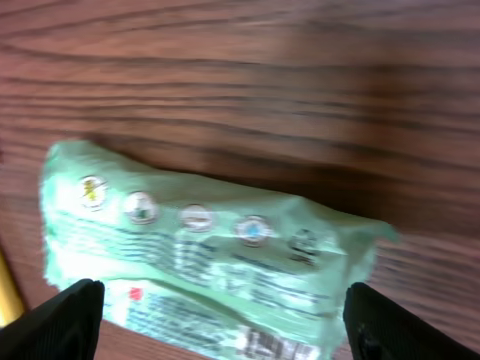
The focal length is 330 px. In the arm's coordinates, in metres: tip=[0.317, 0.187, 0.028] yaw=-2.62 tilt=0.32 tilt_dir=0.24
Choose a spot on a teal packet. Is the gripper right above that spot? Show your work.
Teal packet: at (226, 261)
Spot straight below the gripper: (237, 270)
Offset right in the image ~ -0.004 m
Offset up in the image ~ 0.002 m
Image right, in the arm's axes = (cos(yaw), sin(yaw)) = (cos(-2.62), sin(-2.62)) = (-0.867, -0.498)
Image up, in the arm's axes = (-sin(yaw), cos(yaw)) = (0.498, -0.867)
Move = offset right * image right + offset up * image up = -0.004 * (-0.867, -0.498) + 0.002 * (0.498, -0.867) = (0.004, 0.000) m
Target = tip + move = (0.317, 0.187) + (0.004, 0.000) = (0.321, 0.187) m
Length of the move = sqrt(0.004**2 + 0.000**2) = 0.004 m
Lined up (within 0.02 m)? 0.004 < 0.02, so yes
